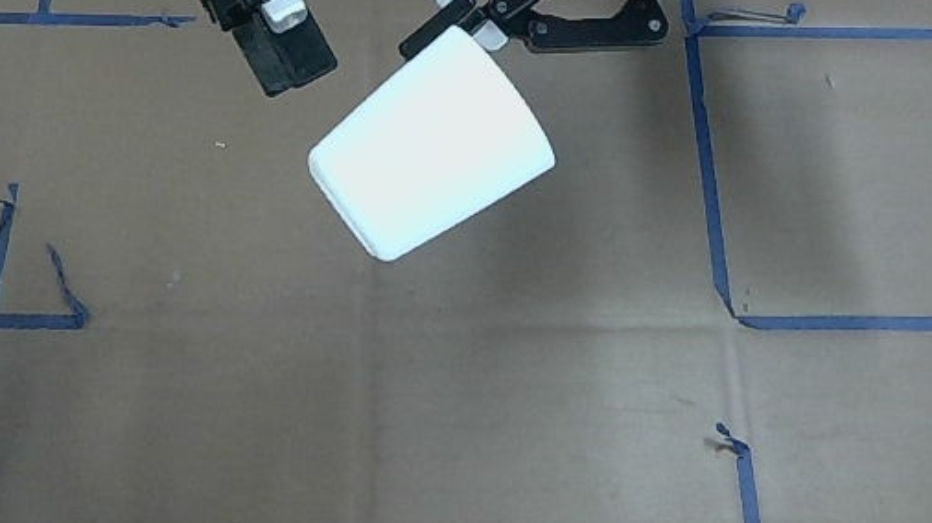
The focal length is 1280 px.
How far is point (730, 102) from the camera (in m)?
0.95
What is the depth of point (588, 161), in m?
0.92
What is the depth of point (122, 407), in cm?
82.2
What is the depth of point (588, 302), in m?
0.86
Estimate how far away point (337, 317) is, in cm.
85.4
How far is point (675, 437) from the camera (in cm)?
82.7
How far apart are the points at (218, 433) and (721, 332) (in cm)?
33.7
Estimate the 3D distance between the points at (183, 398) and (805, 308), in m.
0.42
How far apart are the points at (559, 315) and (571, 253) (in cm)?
4.9
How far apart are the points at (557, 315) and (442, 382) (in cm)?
9.0
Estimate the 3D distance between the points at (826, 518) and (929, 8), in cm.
41.5
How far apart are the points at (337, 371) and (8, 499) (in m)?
0.21
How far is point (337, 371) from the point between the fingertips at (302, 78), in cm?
30.3
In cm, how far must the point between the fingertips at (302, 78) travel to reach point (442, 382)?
31.2
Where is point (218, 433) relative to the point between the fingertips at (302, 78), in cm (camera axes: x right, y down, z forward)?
-8.3, 21.7, 22.2
